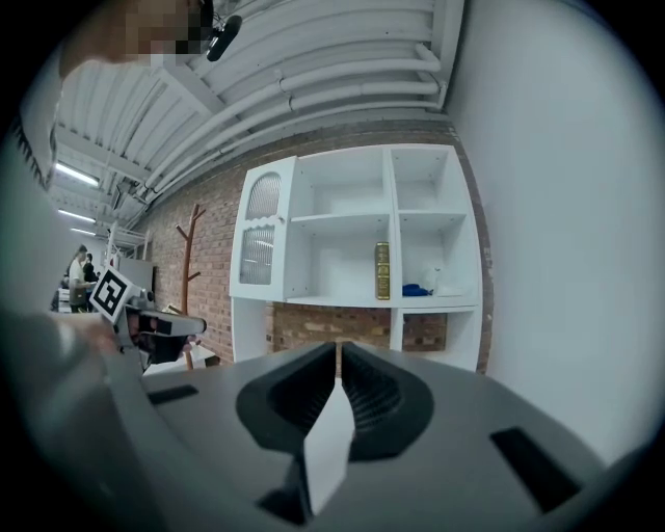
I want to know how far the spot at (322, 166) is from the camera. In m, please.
approximately 0.69m
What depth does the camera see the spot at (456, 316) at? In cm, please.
approximately 54cm
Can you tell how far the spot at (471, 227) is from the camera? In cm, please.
approximately 45cm
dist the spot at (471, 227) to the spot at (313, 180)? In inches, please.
approximately 30in
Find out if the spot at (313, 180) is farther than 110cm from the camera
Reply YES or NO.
NO
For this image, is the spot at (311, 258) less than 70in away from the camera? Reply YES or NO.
YES
